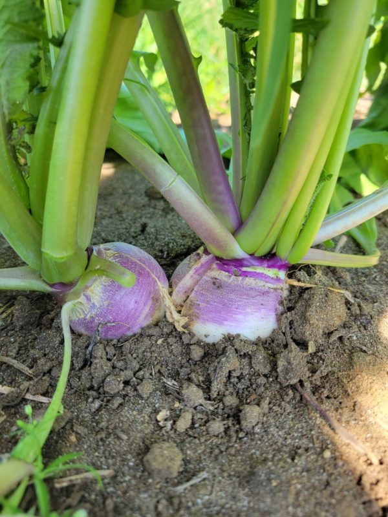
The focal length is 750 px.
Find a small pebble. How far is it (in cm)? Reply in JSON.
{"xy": [163, 460], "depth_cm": 42.8}
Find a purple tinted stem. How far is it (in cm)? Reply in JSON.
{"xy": [194, 116], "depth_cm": 48.9}
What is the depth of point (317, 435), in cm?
44.8
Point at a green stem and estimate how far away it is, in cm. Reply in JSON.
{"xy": [103, 117], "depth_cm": 44.3}
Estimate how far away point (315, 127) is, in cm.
43.9
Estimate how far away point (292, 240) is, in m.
0.503
